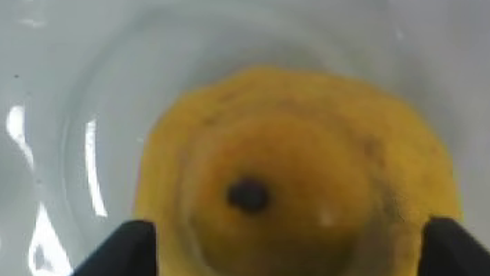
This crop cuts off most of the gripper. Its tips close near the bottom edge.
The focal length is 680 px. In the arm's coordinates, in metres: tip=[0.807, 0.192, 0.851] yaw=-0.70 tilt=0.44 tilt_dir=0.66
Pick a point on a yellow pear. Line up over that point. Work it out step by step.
Yellow pear: at (293, 186)
Where the gripper would land: (290, 267)
Gap right in the picture ~ 0.000 m
Gap up in the picture ~ 0.014 m
Picture right, in the arm's axes = (cos(yaw), sin(yaw)) = (cos(-0.70), sin(-0.70)) = (0.765, -0.644)
Picture up, in the arm's axes = (-sin(yaw), cos(yaw)) = (0.644, 0.765)
Move = gap right * picture right + gap up * picture up = 0.000 * (0.765, -0.644) + 0.014 * (0.644, 0.765) = (0.009, 0.011) m
New position = tip + move = (0.807, 0.192) + (0.009, 0.011) = (0.816, 0.203) m
Distance to move = sqrt(0.009**2 + 0.011**2) = 0.014 m
Lined up already (within 0.02 m)? 0.014 < 0.02, so yes
